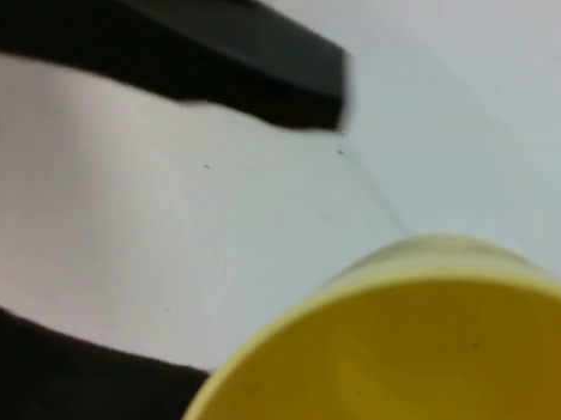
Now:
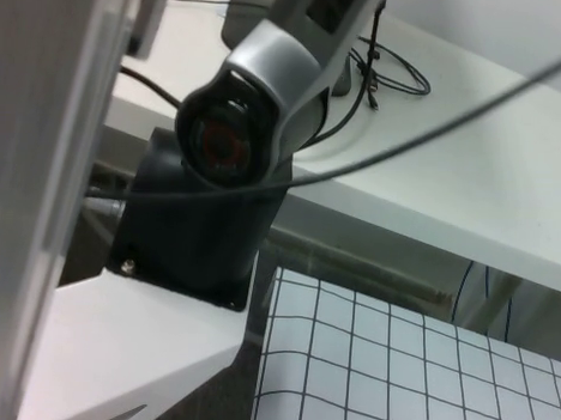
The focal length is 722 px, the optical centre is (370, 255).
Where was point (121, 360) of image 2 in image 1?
out of view
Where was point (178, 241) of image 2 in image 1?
out of view
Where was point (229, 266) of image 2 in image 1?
out of view
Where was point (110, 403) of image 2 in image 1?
out of view
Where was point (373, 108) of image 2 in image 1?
out of view
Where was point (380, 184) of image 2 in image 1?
out of view
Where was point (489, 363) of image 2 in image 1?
out of view
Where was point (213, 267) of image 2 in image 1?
out of view
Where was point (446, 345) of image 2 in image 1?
out of view
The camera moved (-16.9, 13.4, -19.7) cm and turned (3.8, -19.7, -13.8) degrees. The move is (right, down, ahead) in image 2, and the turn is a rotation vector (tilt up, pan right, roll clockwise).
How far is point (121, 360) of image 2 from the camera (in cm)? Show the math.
In image 1: out of view, so can't triangulate
Depth by eye ≈ 46.5 cm
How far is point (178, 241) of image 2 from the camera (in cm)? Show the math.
In image 1: out of view, so can't triangulate
Depth by eye ≈ 48.1 cm
